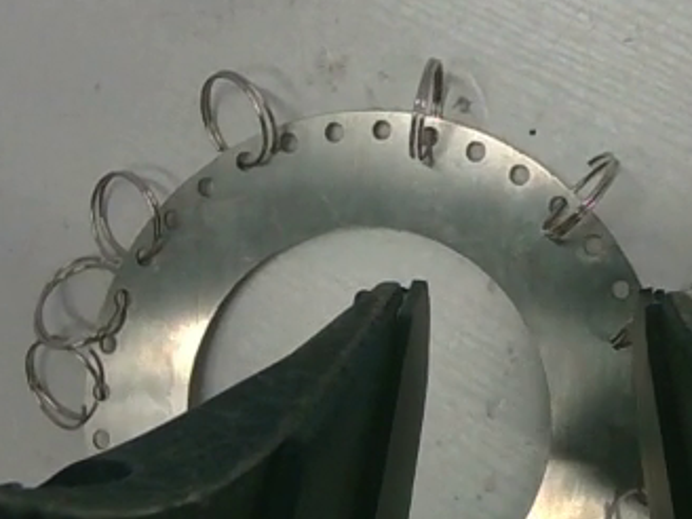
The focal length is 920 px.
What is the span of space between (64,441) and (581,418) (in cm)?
13.0

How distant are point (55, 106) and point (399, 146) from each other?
90 mm

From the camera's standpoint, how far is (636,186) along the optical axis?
7.69 inches

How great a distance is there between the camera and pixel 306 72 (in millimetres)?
221

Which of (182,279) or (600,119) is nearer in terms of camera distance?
(600,119)

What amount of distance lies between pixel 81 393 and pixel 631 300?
5.46 inches

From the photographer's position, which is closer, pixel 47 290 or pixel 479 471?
pixel 479 471

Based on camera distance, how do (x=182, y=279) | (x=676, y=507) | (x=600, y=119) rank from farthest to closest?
(x=182, y=279)
(x=600, y=119)
(x=676, y=507)

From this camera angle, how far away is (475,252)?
0.685ft

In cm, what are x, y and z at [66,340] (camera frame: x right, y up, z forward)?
(-6.7, -1.9, 24.8)

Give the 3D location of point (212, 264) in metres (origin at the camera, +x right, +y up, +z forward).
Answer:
(-0.031, -0.001, 0.233)

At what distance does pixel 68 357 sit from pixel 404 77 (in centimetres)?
11.0

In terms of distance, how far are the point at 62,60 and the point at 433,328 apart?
0.378 ft

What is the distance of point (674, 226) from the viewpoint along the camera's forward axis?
193 mm

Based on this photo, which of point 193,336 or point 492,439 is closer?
point 492,439

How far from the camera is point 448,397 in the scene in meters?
0.215

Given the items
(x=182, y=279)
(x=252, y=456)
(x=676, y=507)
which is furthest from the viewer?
(x=182, y=279)

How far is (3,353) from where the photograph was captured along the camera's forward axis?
256mm

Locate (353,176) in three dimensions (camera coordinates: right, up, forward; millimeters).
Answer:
(3, 20, 218)

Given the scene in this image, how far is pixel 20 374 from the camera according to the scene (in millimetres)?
254

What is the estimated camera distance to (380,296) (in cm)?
13.5

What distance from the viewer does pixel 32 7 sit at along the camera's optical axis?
0.246 metres
